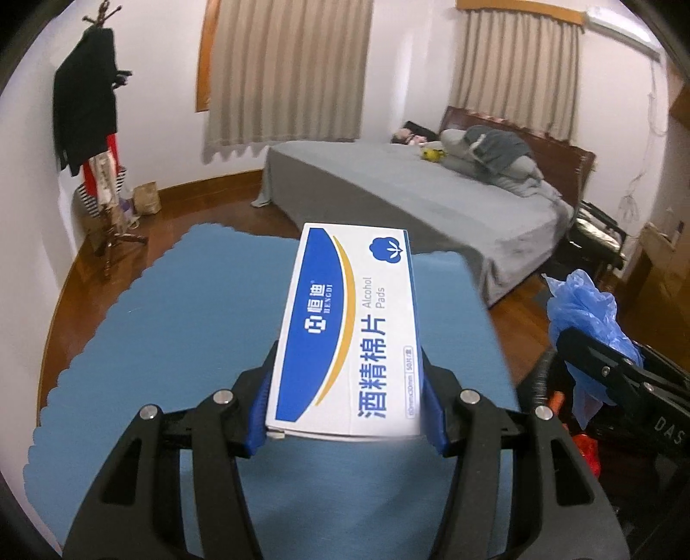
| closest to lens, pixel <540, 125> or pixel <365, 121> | Pixel <540, 125> |
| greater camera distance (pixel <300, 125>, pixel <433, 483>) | Pixel <300, 125> |
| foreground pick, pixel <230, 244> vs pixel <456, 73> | Pixel <230, 244> |
